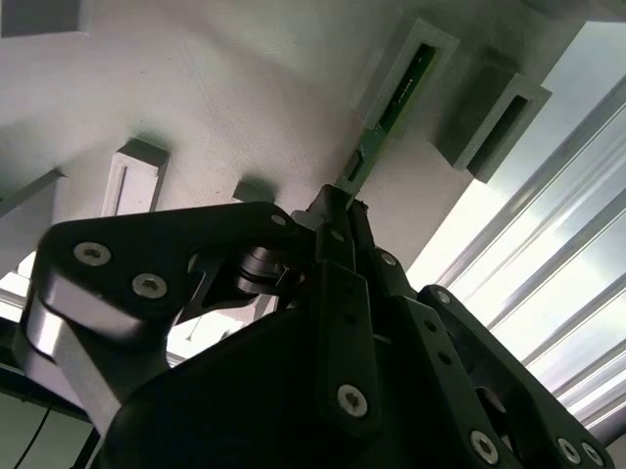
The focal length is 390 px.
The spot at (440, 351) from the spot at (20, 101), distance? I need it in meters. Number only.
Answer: 0.171
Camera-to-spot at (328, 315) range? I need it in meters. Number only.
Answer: 0.079
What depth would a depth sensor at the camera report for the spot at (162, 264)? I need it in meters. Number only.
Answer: 0.077
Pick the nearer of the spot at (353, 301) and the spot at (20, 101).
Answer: spot at (353, 301)
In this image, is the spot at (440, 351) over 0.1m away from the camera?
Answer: Nope.
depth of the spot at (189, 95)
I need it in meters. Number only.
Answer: 0.144
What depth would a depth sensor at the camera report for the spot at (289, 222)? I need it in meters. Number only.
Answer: 0.116
